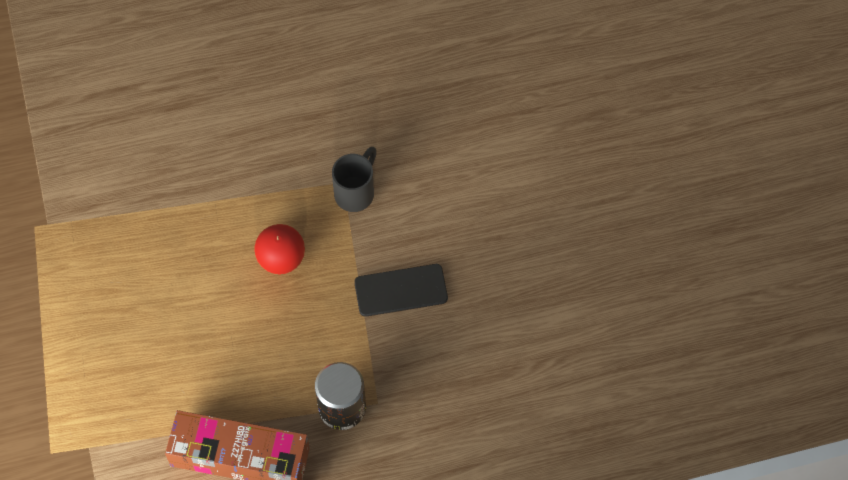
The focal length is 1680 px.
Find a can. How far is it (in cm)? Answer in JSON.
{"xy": [340, 395], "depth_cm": 252.0}
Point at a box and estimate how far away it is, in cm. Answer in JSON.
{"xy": [235, 448], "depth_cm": 253.0}
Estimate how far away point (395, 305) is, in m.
2.691
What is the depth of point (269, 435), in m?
2.539
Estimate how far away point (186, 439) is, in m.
2.536
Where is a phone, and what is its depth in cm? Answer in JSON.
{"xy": [400, 290], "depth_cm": 270.2}
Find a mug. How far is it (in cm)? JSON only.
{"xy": [354, 180], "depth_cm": 278.9}
